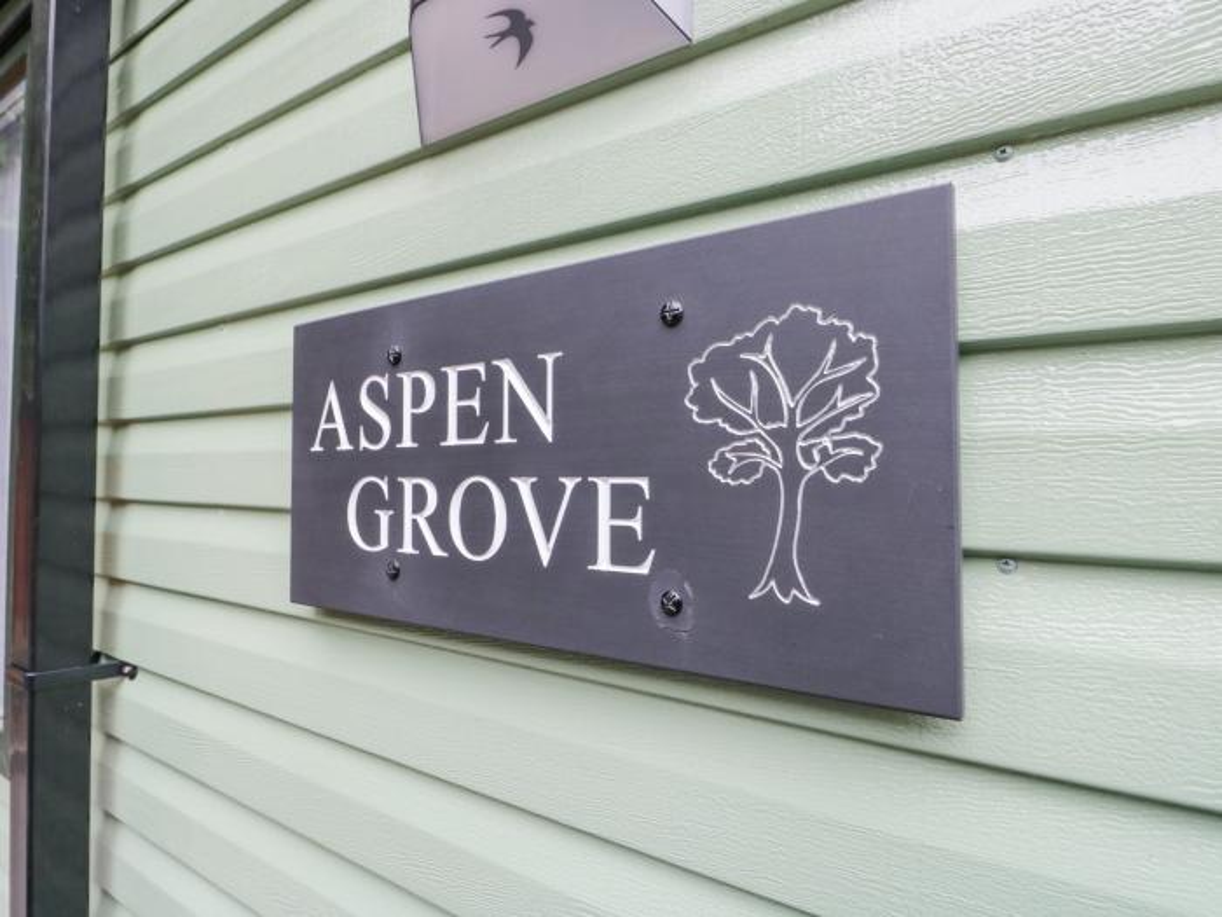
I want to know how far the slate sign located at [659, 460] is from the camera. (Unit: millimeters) Maybe 312 millimeters.
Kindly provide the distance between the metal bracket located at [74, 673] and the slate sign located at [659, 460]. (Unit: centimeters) Estimated: 50.1 centimeters.
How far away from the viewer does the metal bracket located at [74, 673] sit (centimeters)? Looks like 59.2 centimeters.
